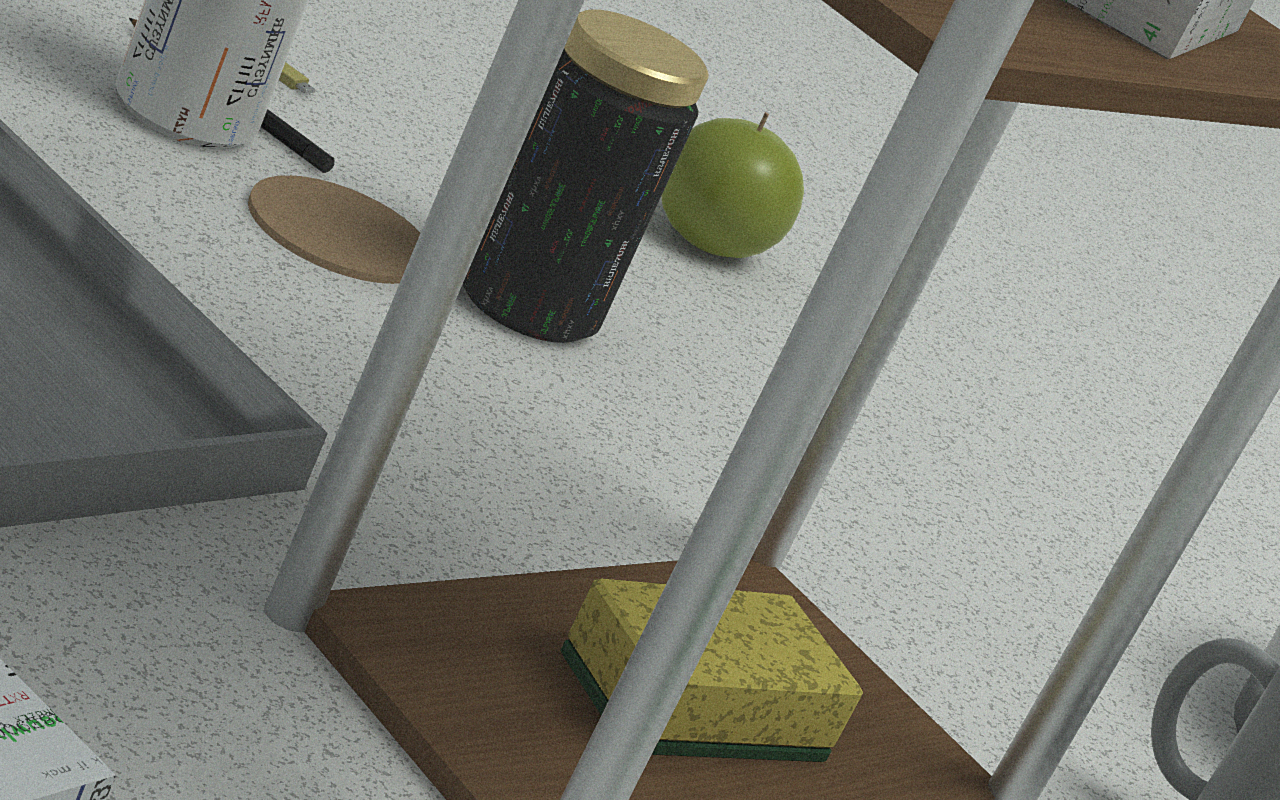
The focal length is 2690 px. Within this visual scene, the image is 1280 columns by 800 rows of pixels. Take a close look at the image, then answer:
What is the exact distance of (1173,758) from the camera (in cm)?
106.2

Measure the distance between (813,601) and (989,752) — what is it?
10.1cm

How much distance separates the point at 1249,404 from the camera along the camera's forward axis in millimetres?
942

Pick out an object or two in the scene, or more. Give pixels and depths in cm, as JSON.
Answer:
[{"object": "jar", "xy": [587, 178], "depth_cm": 119.0}, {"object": "coaster", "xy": [334, 227], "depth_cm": 123.7}]

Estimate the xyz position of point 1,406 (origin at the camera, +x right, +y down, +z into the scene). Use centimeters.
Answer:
(-23.4, 0.2, 98.5)

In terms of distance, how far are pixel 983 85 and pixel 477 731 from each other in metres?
0.31

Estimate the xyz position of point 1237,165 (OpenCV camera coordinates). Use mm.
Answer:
(443, -174, 1992)

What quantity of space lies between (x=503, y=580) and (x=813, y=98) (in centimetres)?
76.7

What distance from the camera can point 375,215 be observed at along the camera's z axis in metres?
1.27

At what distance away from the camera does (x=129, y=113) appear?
126.3cm

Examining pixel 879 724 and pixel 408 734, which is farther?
pixel 879 724

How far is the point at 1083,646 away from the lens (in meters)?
0.99

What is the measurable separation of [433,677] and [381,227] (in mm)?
373

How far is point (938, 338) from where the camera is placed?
4.721 ft

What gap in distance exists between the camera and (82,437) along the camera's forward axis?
3.247ft

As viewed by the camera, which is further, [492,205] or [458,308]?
[458,308]

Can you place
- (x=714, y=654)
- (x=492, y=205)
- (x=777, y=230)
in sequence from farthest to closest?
(x=777, y=230) → (x=714, y=654) → (x=492, y=205)

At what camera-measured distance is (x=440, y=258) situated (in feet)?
2.88
